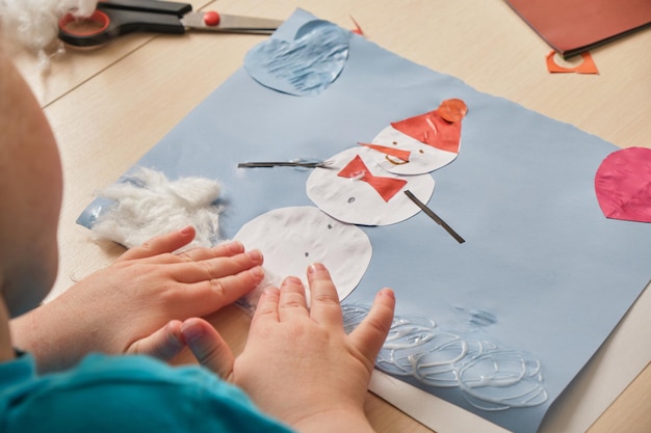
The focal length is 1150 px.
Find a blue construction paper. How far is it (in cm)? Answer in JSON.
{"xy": [301, 59], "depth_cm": 80.5}
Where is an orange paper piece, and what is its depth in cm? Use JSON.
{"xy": [437, 126], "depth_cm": 75.0}
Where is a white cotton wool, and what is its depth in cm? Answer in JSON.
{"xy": [159, 209], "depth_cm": 71.9}
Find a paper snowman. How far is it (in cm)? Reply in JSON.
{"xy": [306, 247], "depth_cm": 69.6}
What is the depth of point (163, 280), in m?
0.664
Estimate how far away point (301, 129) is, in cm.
76.2
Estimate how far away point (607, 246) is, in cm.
67.4
